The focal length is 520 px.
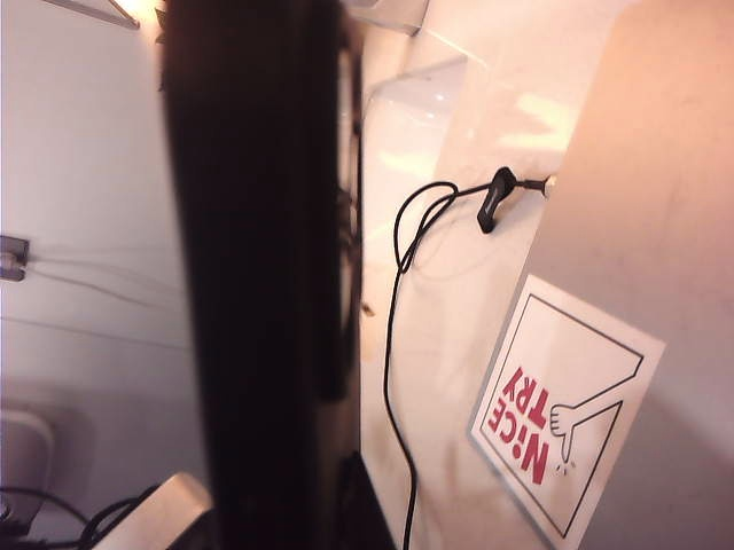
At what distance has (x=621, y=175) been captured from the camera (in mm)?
215

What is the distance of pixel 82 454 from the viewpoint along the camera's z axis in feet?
3.819

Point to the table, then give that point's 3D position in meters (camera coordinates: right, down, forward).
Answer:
(401,345), at (0.025, 0.063, 0.452)

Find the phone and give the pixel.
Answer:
[254,253]

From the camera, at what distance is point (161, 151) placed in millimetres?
1020

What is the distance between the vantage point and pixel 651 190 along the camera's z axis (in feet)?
0.646

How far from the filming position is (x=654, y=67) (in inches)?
8.30

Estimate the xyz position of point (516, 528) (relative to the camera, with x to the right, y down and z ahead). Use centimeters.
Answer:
(6.9, 12.4, 25.4)

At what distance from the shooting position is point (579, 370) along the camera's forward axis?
0.694 feet

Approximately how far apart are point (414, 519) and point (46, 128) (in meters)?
0.980

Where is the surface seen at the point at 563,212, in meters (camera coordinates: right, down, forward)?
(0.089, -0.029, 0.246)

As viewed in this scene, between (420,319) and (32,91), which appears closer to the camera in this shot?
(420,319)

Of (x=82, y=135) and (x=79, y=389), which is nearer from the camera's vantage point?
(x=82, y=135)

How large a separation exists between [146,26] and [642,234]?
100.6 cm

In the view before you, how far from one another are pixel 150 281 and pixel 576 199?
1.019 metres

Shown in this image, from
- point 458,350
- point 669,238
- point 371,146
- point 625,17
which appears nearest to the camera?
point 669,238

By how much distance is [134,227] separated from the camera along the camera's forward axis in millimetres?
1051

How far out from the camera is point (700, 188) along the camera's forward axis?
17.7 centimetres

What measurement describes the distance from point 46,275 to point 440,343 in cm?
96.7
